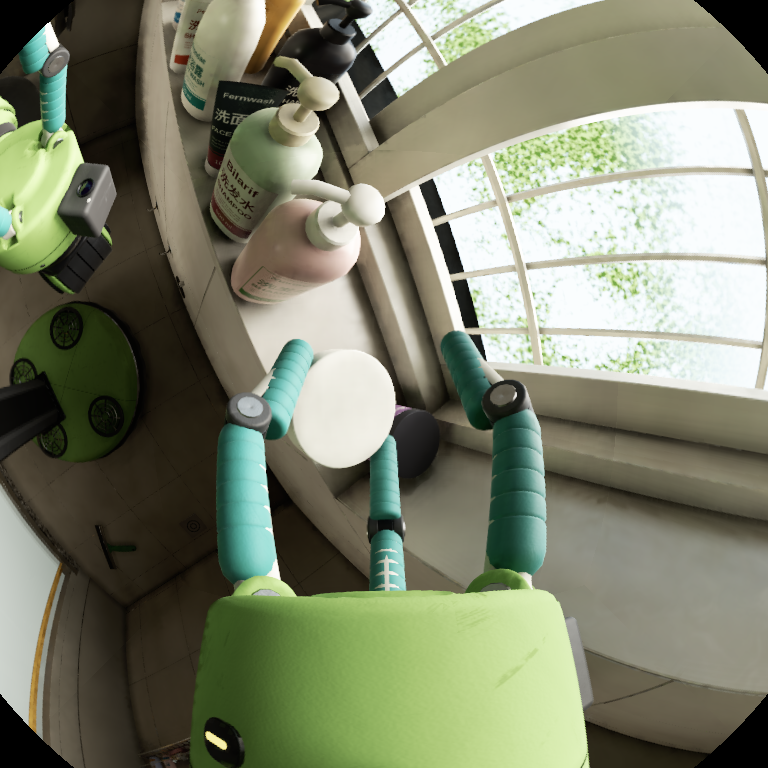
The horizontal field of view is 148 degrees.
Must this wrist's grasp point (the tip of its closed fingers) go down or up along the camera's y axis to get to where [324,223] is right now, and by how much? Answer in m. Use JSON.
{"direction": "up", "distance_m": 0.102}

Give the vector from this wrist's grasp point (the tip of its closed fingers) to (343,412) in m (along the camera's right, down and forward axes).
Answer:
(-0.016, 0.007, 0.004)

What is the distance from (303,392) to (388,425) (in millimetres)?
50

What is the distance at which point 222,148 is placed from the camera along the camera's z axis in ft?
0.66

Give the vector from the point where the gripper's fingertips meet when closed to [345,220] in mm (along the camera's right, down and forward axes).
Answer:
(-20, -101, 25)

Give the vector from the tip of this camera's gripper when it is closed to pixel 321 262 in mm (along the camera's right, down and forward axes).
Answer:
(-40, -87, 55)

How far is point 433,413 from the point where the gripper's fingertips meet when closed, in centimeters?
32.2

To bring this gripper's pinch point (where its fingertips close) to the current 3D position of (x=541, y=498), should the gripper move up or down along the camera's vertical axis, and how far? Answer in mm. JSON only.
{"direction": "down", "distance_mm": 21}

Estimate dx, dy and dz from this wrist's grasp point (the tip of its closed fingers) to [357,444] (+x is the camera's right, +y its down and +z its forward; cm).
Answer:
(-1.1, 2.4, 1.0)

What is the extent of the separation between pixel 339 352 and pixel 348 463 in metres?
0.05

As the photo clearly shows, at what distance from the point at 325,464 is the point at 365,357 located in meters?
0.05

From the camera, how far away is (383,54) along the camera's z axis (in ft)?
4.12

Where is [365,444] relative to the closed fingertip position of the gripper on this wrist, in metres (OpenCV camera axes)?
(-0.007, 0.024, 0.013)

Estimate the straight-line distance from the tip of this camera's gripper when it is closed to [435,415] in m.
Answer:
0.31

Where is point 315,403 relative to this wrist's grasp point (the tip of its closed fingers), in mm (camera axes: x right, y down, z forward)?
(-27, 3, -6)

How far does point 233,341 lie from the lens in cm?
40.4

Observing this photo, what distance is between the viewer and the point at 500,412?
2.99 inches

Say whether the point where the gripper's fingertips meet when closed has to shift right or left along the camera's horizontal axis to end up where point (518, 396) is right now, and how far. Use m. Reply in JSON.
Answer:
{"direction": "right", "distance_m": 0.039}

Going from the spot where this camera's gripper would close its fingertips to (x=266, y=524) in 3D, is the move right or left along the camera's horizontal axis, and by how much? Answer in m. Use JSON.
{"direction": "left", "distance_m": 0.025}

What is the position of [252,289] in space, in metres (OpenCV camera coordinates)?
(-0.121, -0.087, 0.246)
